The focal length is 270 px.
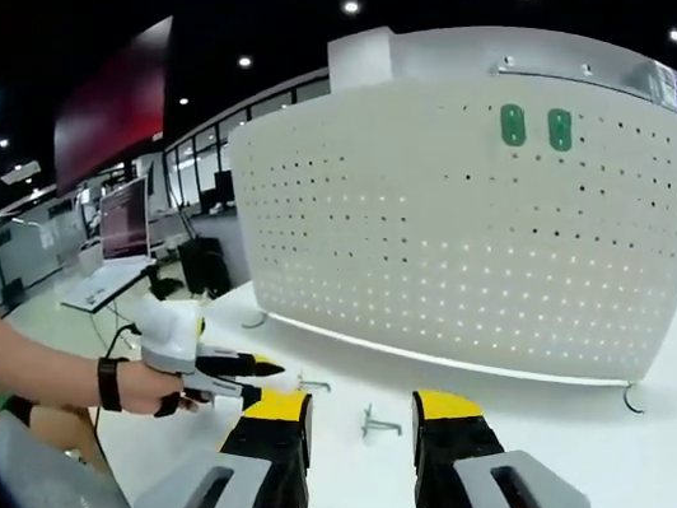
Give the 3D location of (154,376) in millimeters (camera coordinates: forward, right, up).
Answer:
(218, -203, -127)

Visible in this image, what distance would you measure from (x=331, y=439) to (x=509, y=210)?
31.8 cm

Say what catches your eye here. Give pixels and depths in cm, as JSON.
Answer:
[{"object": "metal hook", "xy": [379, 423], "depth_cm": 26.3}]

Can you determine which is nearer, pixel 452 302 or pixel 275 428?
pixel 275 428

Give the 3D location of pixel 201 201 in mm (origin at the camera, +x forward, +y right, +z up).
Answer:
(2595, -1477, 570)

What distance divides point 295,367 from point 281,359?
3.3 centimetres

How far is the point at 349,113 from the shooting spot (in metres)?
0.302

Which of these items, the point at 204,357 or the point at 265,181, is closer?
the point at 204,357

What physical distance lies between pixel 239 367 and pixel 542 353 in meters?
0.391

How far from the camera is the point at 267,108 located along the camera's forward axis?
12.701 feet

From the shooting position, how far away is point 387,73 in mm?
2136

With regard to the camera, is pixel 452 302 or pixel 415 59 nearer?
pixel 452 302

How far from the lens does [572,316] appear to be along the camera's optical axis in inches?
8.70

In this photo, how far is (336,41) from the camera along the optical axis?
2.264 meters

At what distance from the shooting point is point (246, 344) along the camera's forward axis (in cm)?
44.3

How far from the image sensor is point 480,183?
9.74 inches

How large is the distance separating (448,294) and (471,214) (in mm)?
104

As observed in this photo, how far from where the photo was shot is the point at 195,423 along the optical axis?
0.270m
